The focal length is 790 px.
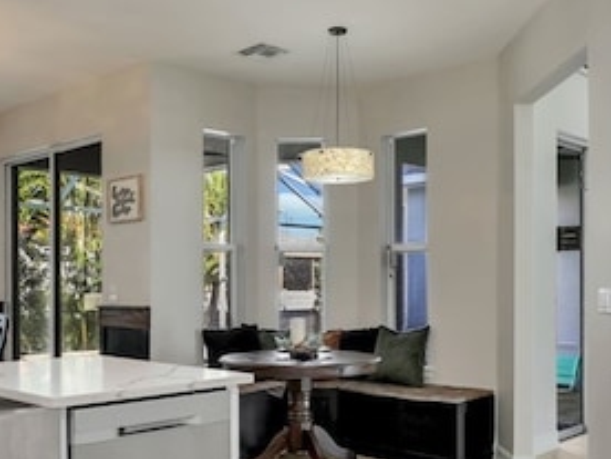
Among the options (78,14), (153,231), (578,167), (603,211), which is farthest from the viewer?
(578,167)

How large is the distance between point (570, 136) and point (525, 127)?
2.84 feet

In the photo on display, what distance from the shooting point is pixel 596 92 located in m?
3.92

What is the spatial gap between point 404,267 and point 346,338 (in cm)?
75

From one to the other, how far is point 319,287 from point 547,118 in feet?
6.81

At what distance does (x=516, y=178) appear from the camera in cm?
541

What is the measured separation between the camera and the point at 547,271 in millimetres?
5755

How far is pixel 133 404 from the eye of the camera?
7.70ft

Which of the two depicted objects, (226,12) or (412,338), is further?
(412,338)

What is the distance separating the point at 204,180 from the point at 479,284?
2.14 metres

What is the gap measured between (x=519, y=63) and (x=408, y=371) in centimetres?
222

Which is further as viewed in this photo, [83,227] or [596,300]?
[83,227]

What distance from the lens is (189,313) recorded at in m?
5.77

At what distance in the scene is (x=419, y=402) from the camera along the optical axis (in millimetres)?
5278

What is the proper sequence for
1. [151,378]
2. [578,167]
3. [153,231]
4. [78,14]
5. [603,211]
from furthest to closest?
[578,167], [153,231], [78,14], [603,211], [151,378]

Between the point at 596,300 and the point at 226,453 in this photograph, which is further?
the point at 596,300

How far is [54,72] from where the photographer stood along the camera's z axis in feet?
19.0

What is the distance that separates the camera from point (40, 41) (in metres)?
5.00

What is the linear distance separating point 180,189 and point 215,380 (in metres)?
3.29

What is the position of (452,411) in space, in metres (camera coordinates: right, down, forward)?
(0.91, 1.16, 5.14)

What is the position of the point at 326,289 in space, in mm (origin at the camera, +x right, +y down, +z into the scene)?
(147, 484, 6365)

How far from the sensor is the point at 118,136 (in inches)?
229

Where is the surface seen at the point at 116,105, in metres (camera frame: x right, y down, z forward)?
(-1.44, -0.94, 5.86)
